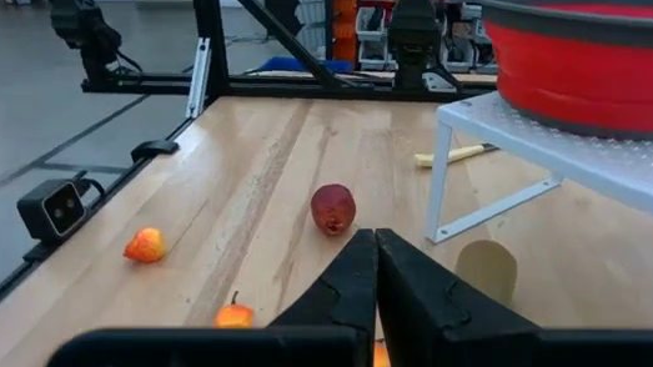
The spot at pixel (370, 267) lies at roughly 7.9 centimetres from the camera.
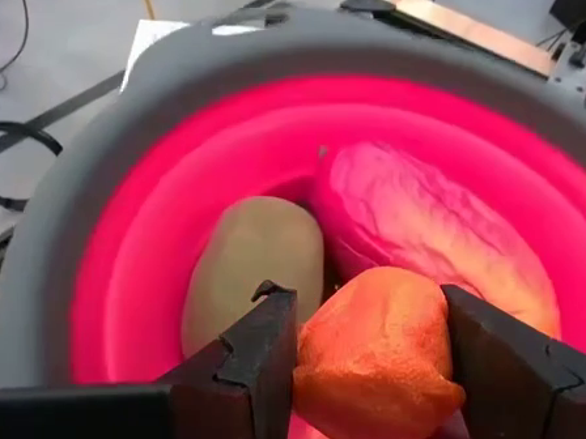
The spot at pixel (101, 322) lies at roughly 11.5 centimetres from the camera.
